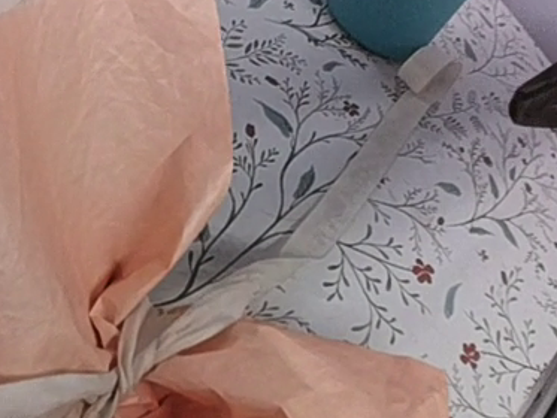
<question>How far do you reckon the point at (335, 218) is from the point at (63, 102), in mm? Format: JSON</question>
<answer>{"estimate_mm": 198}</answer>
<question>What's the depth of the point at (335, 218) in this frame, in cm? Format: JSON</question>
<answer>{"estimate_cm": 29.9}</answer>
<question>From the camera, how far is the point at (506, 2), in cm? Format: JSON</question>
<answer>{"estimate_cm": 69.3}</answer>
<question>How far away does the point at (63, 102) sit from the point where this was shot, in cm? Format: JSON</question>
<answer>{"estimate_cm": 12.7}</answer>
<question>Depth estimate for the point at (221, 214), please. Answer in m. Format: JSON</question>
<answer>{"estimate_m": 0.263}</answer>
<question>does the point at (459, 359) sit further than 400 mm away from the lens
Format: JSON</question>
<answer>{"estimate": false}</answer>
